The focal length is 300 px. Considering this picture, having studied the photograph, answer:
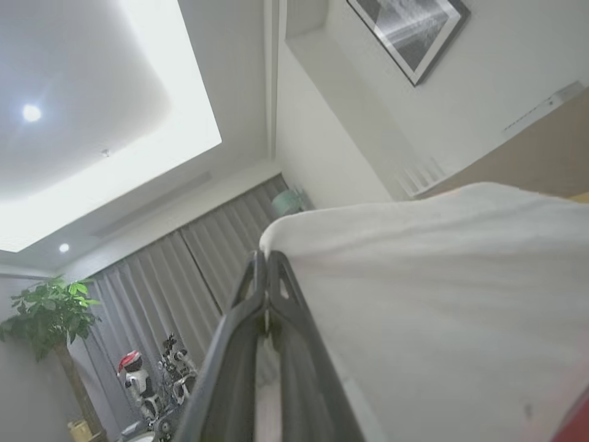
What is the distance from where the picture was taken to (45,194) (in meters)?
2.279

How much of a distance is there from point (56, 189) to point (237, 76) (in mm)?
1763

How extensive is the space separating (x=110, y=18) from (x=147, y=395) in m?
3.133

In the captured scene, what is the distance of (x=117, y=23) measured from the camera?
4.976 ft

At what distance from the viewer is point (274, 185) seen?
382.9cm

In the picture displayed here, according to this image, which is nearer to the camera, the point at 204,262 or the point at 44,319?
the point at 44,319

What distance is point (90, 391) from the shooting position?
8.964 feet

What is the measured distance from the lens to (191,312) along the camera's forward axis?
3312mm

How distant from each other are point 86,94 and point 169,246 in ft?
6.732

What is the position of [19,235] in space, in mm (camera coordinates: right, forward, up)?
(-2515, 2454, -126)

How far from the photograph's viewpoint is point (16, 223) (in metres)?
2.355

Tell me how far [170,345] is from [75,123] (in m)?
2.188

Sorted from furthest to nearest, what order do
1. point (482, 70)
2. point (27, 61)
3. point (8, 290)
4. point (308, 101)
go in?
point (8, 290)
point (308, 101)
point (27, 61)
point (482, 70)

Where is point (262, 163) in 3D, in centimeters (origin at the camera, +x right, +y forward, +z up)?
(-41.3, 382.0, 72.6)

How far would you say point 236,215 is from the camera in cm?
367.3

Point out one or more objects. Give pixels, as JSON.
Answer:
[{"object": "garment", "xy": [454, 295]}]

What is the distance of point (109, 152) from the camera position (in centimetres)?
230.0

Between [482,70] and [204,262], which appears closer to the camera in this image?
[482,70]
